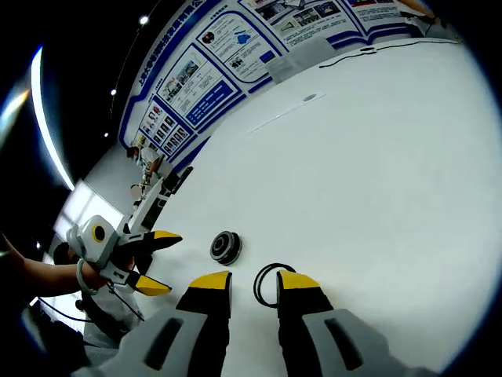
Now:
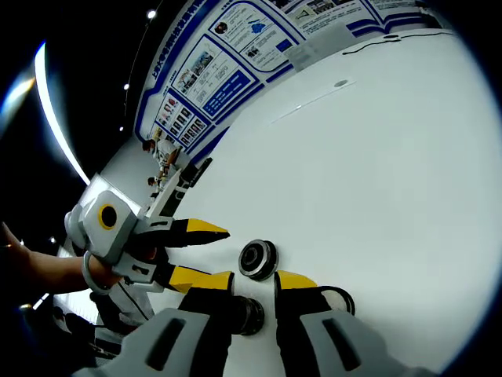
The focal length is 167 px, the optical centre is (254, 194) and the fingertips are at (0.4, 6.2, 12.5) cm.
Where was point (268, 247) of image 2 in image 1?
[233, 237]
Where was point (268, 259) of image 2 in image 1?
[232, 245]
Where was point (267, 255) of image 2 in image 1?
[232, 243]
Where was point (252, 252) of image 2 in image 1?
[221, 241]
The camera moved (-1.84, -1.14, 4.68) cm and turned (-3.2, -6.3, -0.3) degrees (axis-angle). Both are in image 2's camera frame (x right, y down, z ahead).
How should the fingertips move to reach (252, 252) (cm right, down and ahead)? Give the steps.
In image 1: (221, 241)
Lens distortion: small
With the camera's turn undone = (221, 241) rotated by (3.2, 6.3, 0.3) degrees = (240, 230)
Shift in y = 230 - 252 = -22 px
Pixels from centre = 230 - 194 = 36 px
Depth = (focal length * move down - pixels from centre * move ahead) / shift = (167 * (-1.14) - 36 * 4.68) / (-22) = (-190.38 - 168.48) / (-22) = -358.86 / (-22) = 16.3 cm
Right of the camera ~ -0.1 cm
Down from the camera ~ 5.9 cm
From the fingertips = (right, down, depth) - fingertips = (-0.1, 5.9, 16.3) - (0.4, 6.2, 12.5) = (-0.5, -0.3, 3.8) cm
Between the fingers? no
